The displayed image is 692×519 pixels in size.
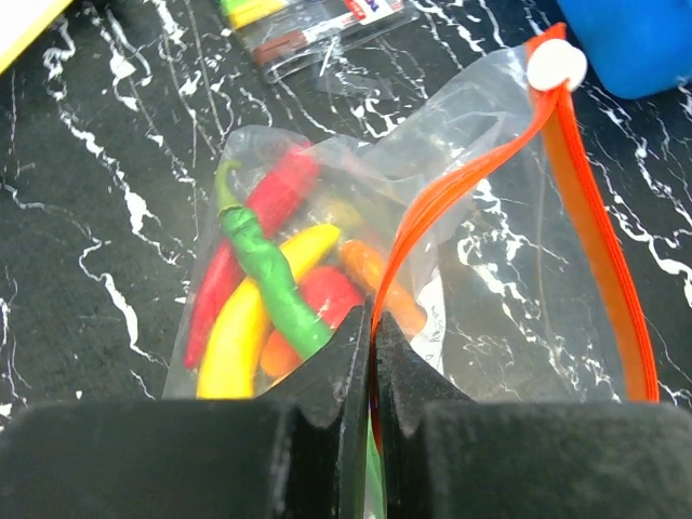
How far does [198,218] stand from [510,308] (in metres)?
0.23

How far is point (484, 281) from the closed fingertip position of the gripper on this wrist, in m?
0.21

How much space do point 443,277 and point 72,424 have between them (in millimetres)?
314

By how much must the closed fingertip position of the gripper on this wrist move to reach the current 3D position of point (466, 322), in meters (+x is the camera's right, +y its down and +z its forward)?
(0.078, 0.025, 0.180)

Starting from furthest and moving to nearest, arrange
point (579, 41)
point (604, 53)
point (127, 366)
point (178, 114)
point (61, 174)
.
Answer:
point (579, 41) > point (604, 53) > point (178, 114) > point (61, 174) > point (127, 366)

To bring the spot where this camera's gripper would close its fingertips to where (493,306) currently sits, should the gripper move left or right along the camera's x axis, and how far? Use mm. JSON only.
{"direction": "right", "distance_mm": 99}

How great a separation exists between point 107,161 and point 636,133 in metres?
0.42

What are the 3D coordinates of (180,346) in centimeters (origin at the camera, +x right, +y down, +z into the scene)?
(-10.3, 5.4, 29.8)

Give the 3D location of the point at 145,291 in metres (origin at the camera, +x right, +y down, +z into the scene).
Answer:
(-0.126, 0.020, 0.304)

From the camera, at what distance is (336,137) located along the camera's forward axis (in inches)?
13.84

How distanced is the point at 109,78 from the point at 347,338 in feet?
1.03

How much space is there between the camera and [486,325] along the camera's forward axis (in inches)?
12.98

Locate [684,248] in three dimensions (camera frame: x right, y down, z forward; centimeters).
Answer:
(28.6, -1.0, 37.2)

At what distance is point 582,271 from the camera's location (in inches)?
13.84

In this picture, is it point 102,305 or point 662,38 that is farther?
point 662,38

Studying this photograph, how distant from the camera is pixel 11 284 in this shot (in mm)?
295

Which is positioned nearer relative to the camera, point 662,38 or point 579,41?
point 662,38

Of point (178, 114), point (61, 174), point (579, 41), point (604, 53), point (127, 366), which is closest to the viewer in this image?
point (127, 366)

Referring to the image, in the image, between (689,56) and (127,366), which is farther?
(689,56)

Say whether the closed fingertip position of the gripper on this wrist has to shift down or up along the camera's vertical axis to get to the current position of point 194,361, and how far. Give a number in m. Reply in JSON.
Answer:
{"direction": "down", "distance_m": 0.043}

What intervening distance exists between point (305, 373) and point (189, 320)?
0.23 metres

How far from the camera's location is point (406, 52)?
38.1cm

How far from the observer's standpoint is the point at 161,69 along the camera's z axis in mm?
346

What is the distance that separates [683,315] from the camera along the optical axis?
0.35 m

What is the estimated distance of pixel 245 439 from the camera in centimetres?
3.6

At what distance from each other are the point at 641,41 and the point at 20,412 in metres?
0.49

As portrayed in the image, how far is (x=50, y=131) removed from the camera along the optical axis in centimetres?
32.3
